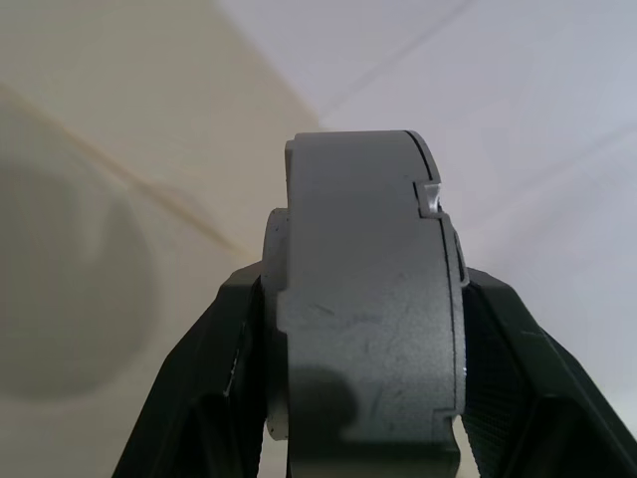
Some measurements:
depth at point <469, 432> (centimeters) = 7.7
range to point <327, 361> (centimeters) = 6.3
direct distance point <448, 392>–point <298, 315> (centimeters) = 2.7
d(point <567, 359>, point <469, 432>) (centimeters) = 2.6
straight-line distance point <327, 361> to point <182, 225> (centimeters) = 22.1
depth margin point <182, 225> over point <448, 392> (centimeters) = 19.8
